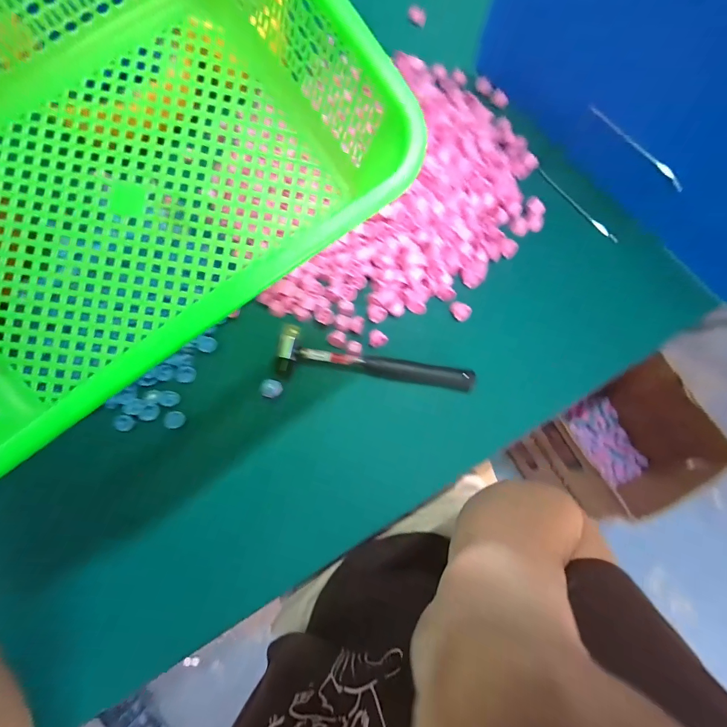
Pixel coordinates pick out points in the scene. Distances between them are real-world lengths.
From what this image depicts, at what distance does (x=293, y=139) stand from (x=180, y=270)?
137mm

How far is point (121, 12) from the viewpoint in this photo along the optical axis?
0.26m

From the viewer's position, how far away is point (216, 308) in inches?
8.15

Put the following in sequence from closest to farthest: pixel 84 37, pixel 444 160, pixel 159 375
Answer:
pixel 84 37, pixel 159 375, pixel 444 160

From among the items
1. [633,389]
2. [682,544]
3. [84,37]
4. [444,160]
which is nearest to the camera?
[84,37]

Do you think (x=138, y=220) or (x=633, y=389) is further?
(x=633, y=389)

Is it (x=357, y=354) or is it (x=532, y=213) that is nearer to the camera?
(x=357, y=354)

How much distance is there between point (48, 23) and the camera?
0.24 meters

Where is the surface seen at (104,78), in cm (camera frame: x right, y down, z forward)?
(-19.2, -21.2, 26.5)

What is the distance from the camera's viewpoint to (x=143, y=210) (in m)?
0.27

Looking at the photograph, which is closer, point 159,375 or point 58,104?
point 58,104

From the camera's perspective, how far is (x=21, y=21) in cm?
23.4

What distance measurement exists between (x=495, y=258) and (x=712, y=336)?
3.522ft

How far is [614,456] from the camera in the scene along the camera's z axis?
975 millimetres

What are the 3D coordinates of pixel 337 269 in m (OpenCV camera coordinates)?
(-0.034, -0.120, 0.456)

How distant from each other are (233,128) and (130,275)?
5.50 inches

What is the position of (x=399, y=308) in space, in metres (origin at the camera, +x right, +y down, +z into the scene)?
(0.046, -0.070, 0.451)

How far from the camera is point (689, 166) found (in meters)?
0.74

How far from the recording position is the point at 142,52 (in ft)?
0.88

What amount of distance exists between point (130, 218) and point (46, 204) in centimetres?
5.8

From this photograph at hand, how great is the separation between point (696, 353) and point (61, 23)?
5.160ft

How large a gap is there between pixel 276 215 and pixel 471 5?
70.5 cm

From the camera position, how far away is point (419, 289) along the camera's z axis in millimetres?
456
